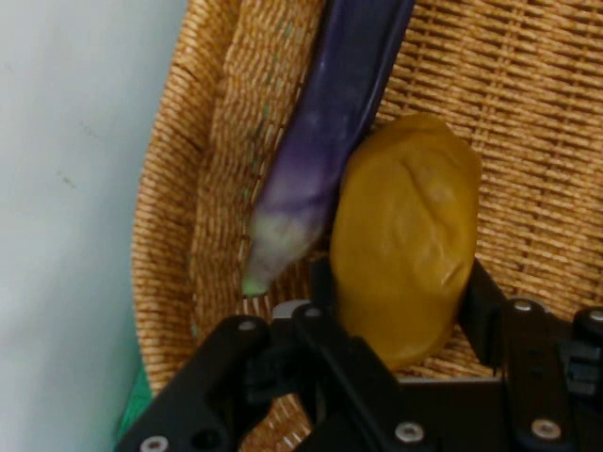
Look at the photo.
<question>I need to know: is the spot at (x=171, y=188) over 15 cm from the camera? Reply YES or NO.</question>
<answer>YES</answer>
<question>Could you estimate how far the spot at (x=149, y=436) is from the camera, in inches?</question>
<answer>about 3.9 in</answer>
